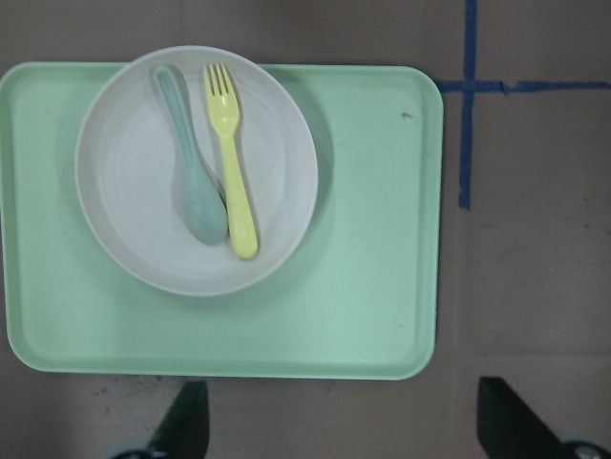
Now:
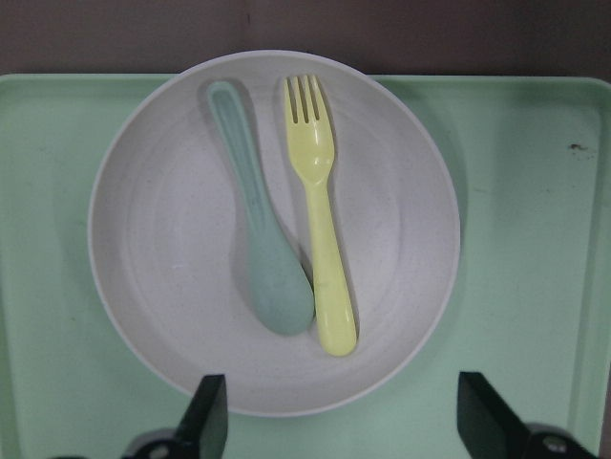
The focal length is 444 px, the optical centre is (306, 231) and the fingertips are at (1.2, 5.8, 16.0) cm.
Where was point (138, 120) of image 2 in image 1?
[109, 91]
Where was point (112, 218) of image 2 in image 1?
[91, 158]
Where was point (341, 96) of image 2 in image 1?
[242, 78]
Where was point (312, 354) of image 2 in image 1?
[228, 258]
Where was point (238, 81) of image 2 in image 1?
[175, 67]
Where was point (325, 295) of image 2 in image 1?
[234, 213]
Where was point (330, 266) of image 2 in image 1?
[237, 193]
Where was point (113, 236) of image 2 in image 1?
[92, 171]
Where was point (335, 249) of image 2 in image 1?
[240, 181]
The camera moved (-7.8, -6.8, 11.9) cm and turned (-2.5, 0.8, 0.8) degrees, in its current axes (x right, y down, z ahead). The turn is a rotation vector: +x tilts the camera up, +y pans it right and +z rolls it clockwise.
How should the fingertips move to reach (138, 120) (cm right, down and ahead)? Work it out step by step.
Same point in image 1: (109, 91)
Lens distortion: small
Without the rotation = (109, 91) rotated by (2.5, -0.8, -0.8) degrees = (96, 71)
Shift in y = 71 − 120 = -49 px
Pixels from centre = 71 − 231 = -160 px
Depth = (focal length × move down − pixels from centre × move ahead) ÷ shift = (444 × (-6.8) − (-160) × 11.9) ÷ (-49) = (-3019.2 − (-1904)) ÷ (-49) = -1115.2 ÷ (-49) = 22.8 cm
Right of the camera = (x − centre x) × depth ÷ focal length = (138 − 306) × 22.8 ÷ 444 = -8.6 cm
Down from the camera = (y − centre y) × depth ÷ focal length = (120 − 231) × 22.8 ÷ 444 = -5.7 cm
From the fingertips = (right, down, depth) − fingertips = (-8.6, -5.7, 22.8) − (1.2, 5.8, 16.0) = (-9.8, -11.5, 6.8) cm
Between the fingers? no
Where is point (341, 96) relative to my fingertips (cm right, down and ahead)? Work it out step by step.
Same point in image 1: (242, 78)
Lens distortion: small
Without the rotation = (242, 78) rotated by (2.5, -0.8, -0.8) degrees = (232, 57)
Shift in x = 232 − 341 = -109 px
Pixels from centre = 232 − 306 = -74 px
Depth = (focal length × move right − pixels from centre × move ahead) ÷ shift = (444 × (-7.8) − (-74) × 11.9) ÷ (-109) = (-3463.2 − (-880.6)) ÷ (-109) = -2582.6 ÷ (-109) = 23.7 cm
Right of the camera = (x − centre x) × depth ÷ focal length = (341 − 306) × 23.7 ÷ 444 = 1.9 cm
Down from the camera = (y − centre y) × depth ÷ focal length = (96 − 231) × 23.7 ÷ 444 = -7.2 cm
From the fingertips = (right, down, depth) − fingertips = (1.9, -7.2, 23.7) − (1.2, 5.8, 16.0) = (0.7, -13.0, 7.7) cm
Between the fingers? no
